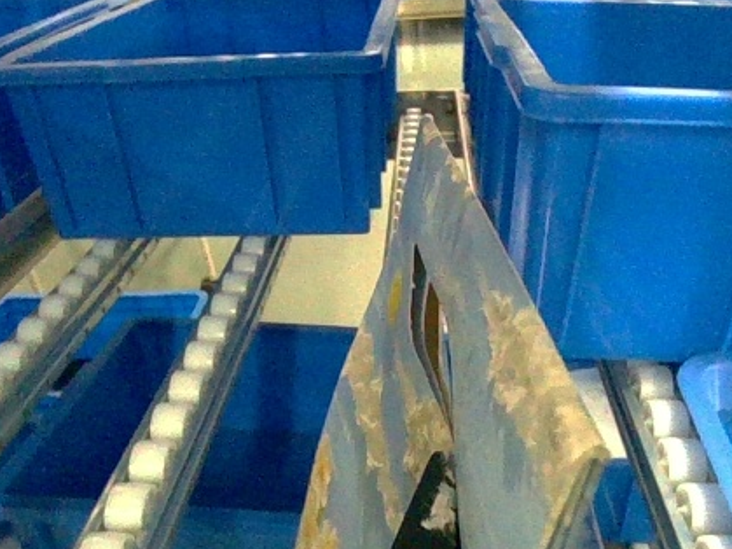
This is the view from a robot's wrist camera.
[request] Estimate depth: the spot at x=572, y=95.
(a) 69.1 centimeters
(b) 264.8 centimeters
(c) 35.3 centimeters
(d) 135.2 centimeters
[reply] c
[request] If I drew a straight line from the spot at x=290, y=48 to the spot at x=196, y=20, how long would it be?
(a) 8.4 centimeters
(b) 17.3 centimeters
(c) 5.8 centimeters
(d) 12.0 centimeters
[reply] d
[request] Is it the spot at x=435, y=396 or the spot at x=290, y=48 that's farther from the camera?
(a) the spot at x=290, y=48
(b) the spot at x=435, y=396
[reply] a
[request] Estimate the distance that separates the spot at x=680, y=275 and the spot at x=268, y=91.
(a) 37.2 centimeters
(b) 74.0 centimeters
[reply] a
